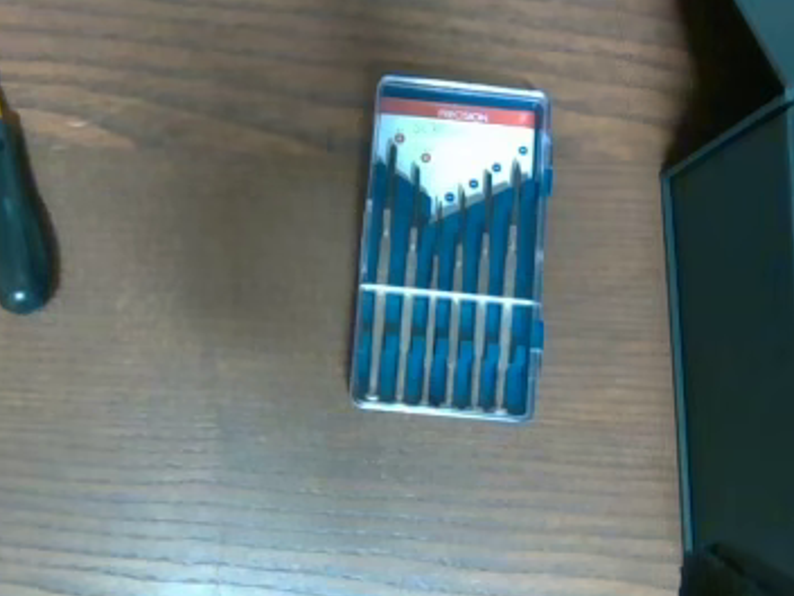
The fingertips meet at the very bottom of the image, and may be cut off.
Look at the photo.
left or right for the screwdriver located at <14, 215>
Left
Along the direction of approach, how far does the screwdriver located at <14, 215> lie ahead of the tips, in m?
0.191 meters
